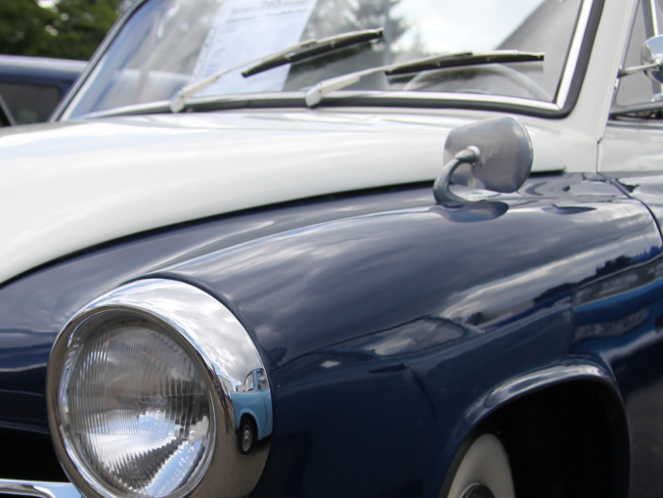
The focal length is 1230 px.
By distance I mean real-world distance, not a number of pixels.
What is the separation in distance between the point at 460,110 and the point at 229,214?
855 mm

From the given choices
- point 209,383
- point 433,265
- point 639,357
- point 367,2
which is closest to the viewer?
point 209,383

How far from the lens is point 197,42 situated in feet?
10.2

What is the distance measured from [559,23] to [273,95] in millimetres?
636

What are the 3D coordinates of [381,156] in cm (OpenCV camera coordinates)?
(8, -16, 219)

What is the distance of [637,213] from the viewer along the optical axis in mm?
2268

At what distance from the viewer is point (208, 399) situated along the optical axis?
135 cm

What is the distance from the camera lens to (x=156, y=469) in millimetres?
1364

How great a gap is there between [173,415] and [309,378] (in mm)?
161

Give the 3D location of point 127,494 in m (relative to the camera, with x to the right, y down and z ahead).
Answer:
(-0.23, 0.28, 1.36)

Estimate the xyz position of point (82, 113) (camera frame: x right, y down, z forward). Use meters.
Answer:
(-0.63, -0.34, 3.10)

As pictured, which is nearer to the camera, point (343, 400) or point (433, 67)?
point (343, 400)

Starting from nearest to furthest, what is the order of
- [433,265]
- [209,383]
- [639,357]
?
1. [209,383]
2. [433,265]
3. [639,357]

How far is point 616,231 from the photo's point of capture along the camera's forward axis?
2.15 metres

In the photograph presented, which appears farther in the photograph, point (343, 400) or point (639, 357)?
point (639, 357)

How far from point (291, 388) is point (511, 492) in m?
0.68

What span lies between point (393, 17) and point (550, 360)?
4.31 ft

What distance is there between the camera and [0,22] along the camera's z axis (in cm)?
2346

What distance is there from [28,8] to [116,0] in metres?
5.09

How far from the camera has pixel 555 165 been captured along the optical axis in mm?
2446

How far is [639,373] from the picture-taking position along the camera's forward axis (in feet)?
6.82

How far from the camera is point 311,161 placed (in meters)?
2.10

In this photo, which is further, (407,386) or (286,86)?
(286,86)
